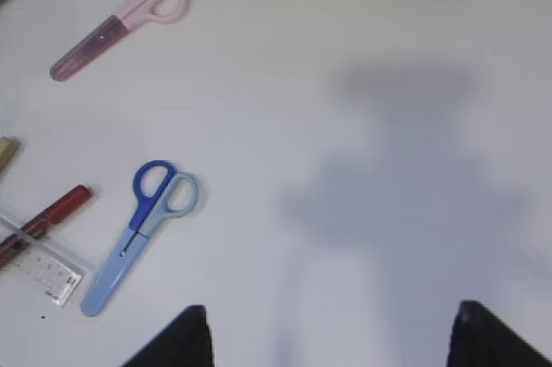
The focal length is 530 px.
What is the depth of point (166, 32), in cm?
42.7
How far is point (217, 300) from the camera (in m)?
0.386
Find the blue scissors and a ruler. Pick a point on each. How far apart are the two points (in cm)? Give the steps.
Blue scissors: at (154, 209), depth ~ 39.4 cm
Ruler: at (48, 269), depth ~ 39.3 cm
Offset in the image plane ~ 8.8 cm
Depth offset = 39.4 - 39.3 = 0.1 cm
Distance = sqrt(offset in the image plane**2 + depth offset**2) = sqrt(8.8**2 + 0.1**2) = 8.8 cm
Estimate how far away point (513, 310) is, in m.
0.371
